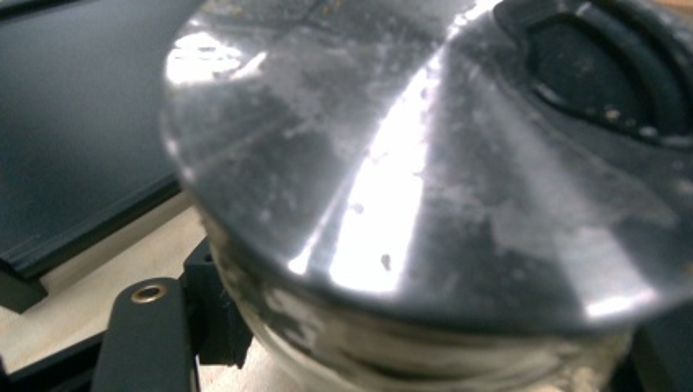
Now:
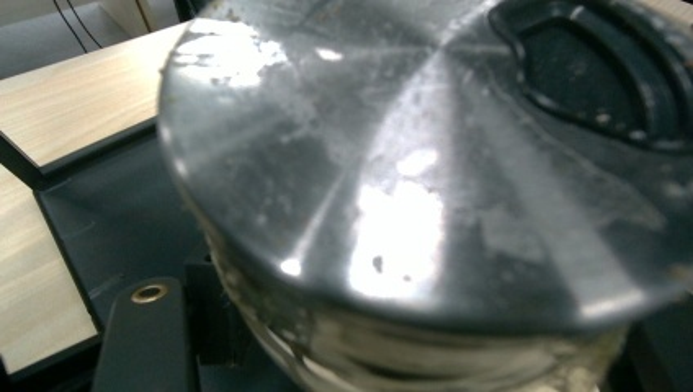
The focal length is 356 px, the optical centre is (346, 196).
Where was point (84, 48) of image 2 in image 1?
out of view
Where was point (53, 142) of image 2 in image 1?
out of view
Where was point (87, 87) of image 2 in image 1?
out of view
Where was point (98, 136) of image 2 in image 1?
out of view
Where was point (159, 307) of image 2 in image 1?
on the gripper
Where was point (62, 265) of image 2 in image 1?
out of view
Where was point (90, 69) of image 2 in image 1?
out of view
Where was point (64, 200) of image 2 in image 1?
out of view
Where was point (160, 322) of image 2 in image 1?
on the gripper
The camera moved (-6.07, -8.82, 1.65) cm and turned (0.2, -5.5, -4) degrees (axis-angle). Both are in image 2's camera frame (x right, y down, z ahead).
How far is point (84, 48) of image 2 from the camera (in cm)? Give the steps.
Same point in image 1: out of view, so can't triangulate
Depth ≈ 124.1 cm
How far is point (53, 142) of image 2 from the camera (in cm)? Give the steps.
Same point in image 1: out of view, so can't triangulate
Depth ≈ 24.1 cm
